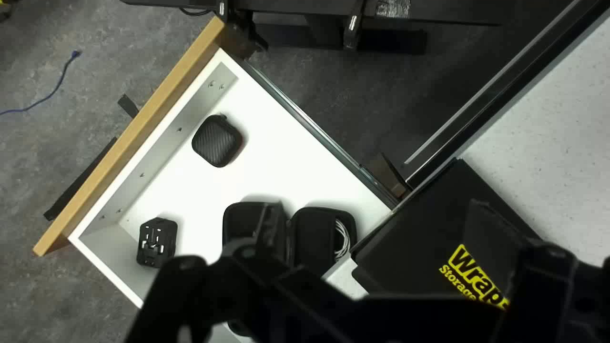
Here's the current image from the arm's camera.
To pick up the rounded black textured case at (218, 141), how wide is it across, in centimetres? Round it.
about 8 centimetres
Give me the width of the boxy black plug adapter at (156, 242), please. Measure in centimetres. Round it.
about 6 centimetres
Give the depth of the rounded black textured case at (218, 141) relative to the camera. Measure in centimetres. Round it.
about 57 centimetres
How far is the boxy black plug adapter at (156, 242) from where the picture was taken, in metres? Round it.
about 0.62 metres
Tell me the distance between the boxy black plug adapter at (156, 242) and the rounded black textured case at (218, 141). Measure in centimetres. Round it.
about 22 centimetres
